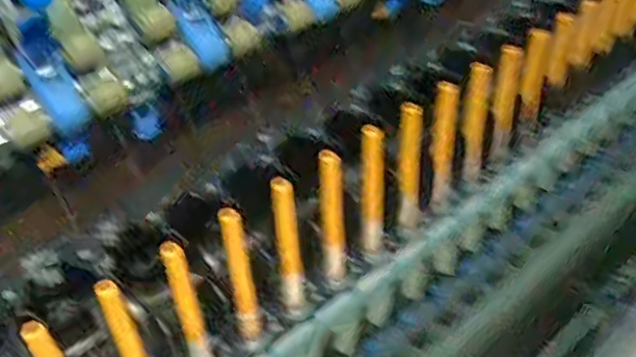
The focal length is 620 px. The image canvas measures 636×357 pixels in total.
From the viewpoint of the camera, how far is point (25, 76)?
0.493 metres

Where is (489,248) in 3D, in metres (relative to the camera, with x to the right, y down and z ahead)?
(0.278, 0.113, 1.006)

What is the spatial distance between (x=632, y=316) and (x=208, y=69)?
103.0 cm

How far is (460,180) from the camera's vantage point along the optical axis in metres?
0.914

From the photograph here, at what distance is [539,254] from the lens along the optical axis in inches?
43.66

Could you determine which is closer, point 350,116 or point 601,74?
point 350,116

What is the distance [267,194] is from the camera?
0.680 meters

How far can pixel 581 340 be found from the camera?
3.941ft

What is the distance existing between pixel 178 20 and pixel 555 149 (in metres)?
0.718

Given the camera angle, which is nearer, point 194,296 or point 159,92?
point 159,92

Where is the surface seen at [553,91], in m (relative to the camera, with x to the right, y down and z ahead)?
(0.380, -0.140, 1.005)

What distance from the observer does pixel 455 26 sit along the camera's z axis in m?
0.794

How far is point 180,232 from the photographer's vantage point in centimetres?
61.2

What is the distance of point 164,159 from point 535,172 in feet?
2.175

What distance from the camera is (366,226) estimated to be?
2.649 feet

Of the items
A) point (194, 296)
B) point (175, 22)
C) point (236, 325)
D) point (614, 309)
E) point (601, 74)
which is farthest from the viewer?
point (614, 309)

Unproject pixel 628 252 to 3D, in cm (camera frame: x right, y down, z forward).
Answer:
(57.0, 13.6, 114.4)

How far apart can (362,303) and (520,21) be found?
1.507 feet

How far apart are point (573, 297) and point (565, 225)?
0.156 meters

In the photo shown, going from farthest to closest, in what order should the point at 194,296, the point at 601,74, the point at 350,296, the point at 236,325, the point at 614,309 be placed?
1. the point at 614,309
2. the point at 601,74
3. the point at 350,296
4. the point at 236,325
5. the point at 194,296

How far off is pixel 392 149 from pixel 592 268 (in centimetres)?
56.7

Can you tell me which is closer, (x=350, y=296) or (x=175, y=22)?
(x=175, y=22)

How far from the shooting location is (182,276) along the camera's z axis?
2.062 feet
